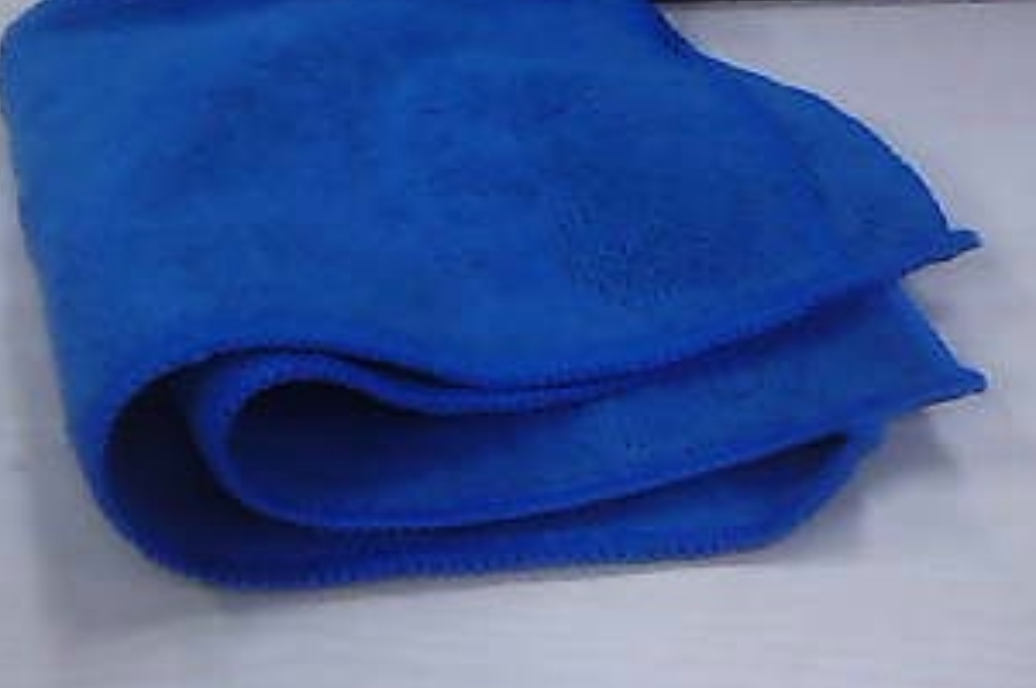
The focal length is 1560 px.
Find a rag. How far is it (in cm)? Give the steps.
Pixel: (462, 221)
Opposite edges: (46, 315), (910, 165)
Size in pixels = sqrt((910 - 46)^2 + (315 - 165)^2) = 877 px
Physical size: about 16.3 cm
Distance from the camera = focal length * physical size / size in pixels = 1560 * 16.3 / 877 = 29.0 cm
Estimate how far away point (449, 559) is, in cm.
25.1
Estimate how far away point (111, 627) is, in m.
0.244
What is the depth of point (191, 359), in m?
0.235
